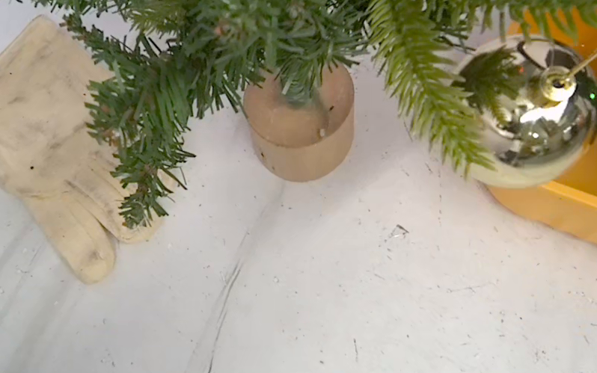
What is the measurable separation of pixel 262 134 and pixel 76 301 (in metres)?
0.181

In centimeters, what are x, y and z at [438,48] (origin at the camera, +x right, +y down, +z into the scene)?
(4.4, -4.2, 17.3)

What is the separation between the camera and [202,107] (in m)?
0.172

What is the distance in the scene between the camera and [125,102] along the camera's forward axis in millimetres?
146

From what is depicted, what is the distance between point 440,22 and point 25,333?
0.341 meters

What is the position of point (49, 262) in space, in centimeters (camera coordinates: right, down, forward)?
(-19.7, 5.6, 37.1)

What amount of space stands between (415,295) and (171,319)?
0.545 ft

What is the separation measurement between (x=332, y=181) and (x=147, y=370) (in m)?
0.182

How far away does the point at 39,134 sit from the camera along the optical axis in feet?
1.350

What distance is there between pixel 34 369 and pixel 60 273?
2.64 inches

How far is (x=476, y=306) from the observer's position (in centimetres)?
33.8

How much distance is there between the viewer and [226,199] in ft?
1.254

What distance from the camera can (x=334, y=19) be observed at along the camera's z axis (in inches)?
6.08

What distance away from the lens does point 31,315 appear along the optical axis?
35.5 centimetres

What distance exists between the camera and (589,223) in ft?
1.052

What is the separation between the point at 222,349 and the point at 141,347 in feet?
0.193

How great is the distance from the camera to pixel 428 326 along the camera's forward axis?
1.097 ft

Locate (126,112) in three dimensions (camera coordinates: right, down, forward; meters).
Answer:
(-0.053, -0.021, 0.147)
